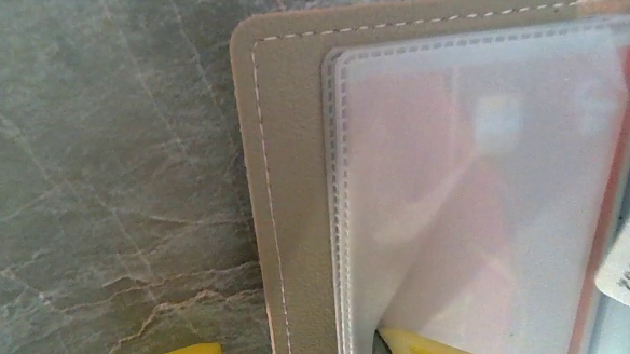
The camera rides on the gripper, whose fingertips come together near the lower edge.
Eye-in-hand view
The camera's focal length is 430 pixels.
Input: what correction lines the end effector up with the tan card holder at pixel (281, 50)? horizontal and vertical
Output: In the wrist camera view, aligning the jaws with the tan card holder takes a move of 0.003 metres left and 0.063 metres up.
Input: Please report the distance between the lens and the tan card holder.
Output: The tan card holder sits 0.069 metres from the camera.
